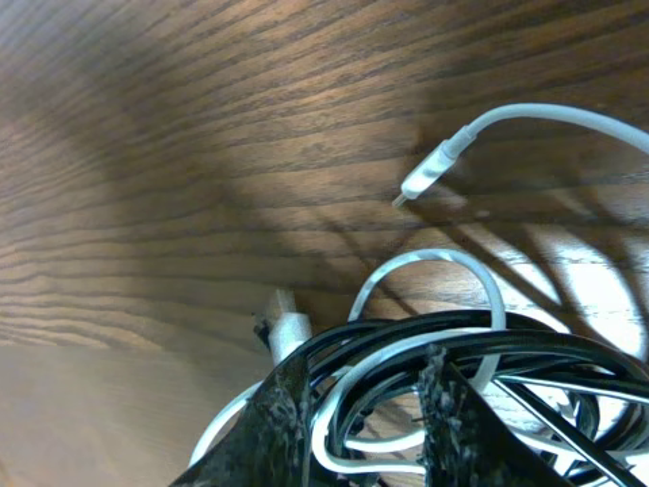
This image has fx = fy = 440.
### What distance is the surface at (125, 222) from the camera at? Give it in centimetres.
It's about 22.3 centimetres away.

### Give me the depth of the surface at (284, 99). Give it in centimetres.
It's 14.3 centimetres away.

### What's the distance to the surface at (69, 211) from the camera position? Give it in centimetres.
Somewhere near 25.1 centimetres.

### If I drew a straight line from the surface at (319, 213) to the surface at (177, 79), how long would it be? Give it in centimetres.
Roughly 7.5 centimetres.

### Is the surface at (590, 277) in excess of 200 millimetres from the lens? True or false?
False

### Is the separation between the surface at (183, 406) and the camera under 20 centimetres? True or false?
False

